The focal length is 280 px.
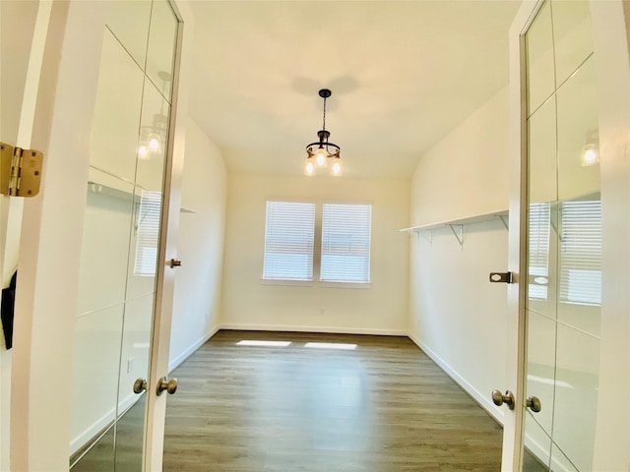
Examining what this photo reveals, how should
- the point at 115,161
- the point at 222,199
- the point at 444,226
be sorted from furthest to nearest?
the point at 222,199
the point at 444,226
the point at 115,161

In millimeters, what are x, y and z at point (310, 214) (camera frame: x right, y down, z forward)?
(-76, -365, 4789)

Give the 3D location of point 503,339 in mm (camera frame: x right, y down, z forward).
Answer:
(1542, 850, 2273)

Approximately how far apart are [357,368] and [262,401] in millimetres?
1260

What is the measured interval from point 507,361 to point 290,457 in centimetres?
152

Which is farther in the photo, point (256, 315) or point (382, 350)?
point (256, 315)

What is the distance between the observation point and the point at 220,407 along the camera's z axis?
2.37 meters

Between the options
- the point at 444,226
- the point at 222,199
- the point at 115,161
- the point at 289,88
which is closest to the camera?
the point at 115,161

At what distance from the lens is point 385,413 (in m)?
2.35

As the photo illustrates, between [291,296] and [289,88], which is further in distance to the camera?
[291,296]

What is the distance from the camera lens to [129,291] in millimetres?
964

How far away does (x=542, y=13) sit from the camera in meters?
0.98

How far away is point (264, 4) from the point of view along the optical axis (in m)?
1.70

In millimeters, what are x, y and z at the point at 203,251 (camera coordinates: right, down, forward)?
(-1526, 208, 3797)

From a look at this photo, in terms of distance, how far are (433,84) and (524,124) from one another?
1.64m

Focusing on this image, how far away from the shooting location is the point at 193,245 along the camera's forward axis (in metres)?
3.47

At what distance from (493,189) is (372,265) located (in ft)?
8.23

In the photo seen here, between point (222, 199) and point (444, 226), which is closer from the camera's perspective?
point (444, 226)

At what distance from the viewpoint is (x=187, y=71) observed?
119 centimetres

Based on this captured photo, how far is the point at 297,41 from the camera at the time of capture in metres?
1.97

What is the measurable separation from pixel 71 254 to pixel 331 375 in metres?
3.00

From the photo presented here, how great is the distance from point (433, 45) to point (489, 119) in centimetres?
103

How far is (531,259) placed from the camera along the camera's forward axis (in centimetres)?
101
